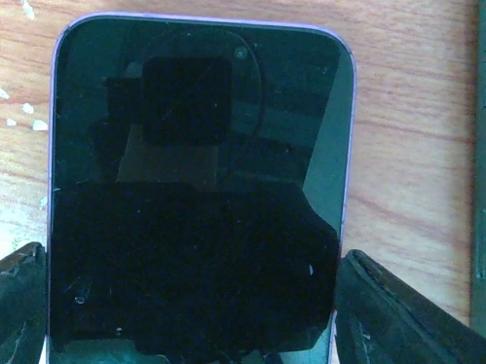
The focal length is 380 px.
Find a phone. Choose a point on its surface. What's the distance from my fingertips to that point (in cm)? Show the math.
Where the fingertips would meet: at (194, 262), depth ~ 9.6 cm
Phone: at (201, 129), depth ~ 8.9 cm
Forward = object depth - fingertip depth = 8.9 - 9.6 = -0.7 cm
Right of the fingertips ~ 0.1 cm
Down from the fingertips ~ -3.3 cm
Straight-line distance = sqrt(forward**2 + right**2 + down**2) = sqrt((-0.7)**2 + 0.1**2 + (-3.3)**2) = 3.4 cm
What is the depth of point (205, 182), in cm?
8.9
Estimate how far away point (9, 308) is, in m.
0.08
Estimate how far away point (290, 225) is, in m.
0.09
